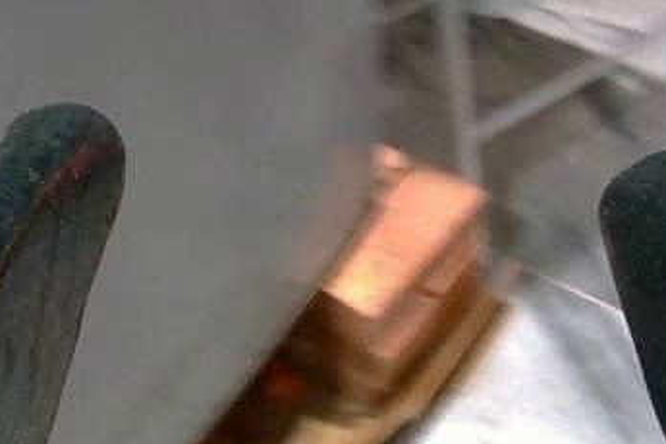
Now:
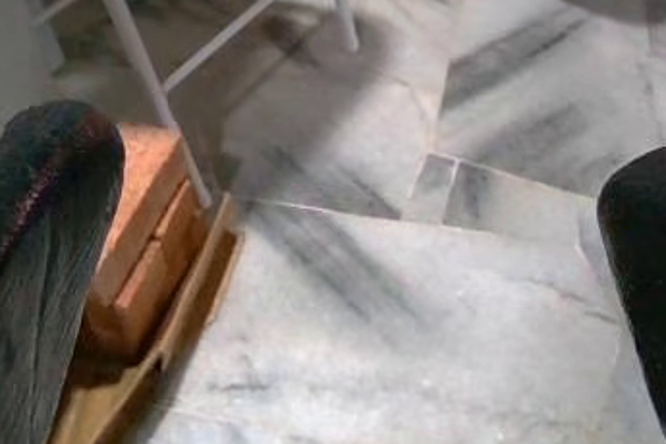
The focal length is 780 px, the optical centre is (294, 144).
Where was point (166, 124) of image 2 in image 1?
[464, 171]
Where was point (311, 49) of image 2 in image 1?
[632, 120]
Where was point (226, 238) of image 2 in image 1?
[493, 306]
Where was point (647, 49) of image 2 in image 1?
out of view
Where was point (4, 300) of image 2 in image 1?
on the gripper
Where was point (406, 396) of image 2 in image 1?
out of view
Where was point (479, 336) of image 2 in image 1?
out of view
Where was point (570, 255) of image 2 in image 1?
out of view
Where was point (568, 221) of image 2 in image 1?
out of view
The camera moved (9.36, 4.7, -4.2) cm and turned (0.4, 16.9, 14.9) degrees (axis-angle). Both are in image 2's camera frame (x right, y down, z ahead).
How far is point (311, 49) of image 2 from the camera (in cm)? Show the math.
In image 1: (632, 120)
Lens distortion: small
Without the rotation = (632, 120) rotated by (-0.4, -16.9, -14.9) degrees = (370, 76)
Disparity in x = 370 - 311 = 59 px
Pixels from centre = 370 - 294 = 76 px
Depth = (focal length * move right - pixels from centre * move ahead) / disparity = (780 * 9.36 - 76 * (-4.2)) / 59 = (7300.8 - (-319.2)) / 59 = 7620 / 59 = 129.2 cm
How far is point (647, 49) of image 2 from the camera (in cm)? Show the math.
In image 1: out of view, so can't triangulate
Estimated depth ~ 125.5 cm
